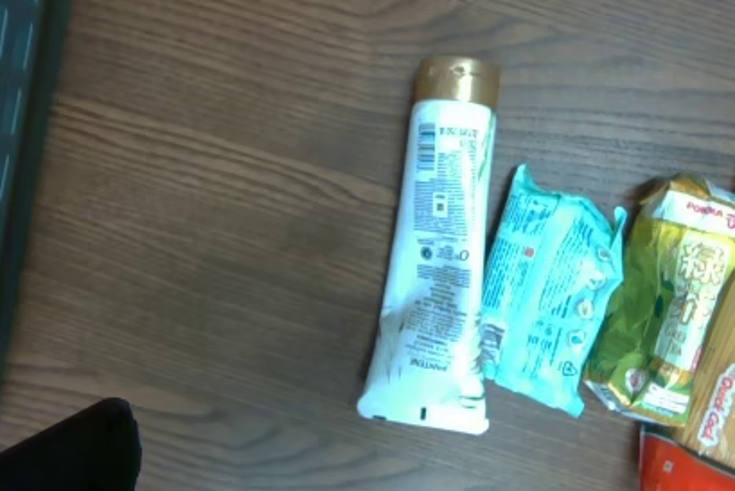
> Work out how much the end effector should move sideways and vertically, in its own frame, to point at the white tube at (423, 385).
Move the gripper 0.6 cm left and 15.4 cm down.
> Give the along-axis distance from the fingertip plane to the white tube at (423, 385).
About 18.7 cm.
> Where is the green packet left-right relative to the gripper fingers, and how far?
7.0 cm right, more or less.
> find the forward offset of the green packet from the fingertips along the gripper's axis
22.5 cm forward.
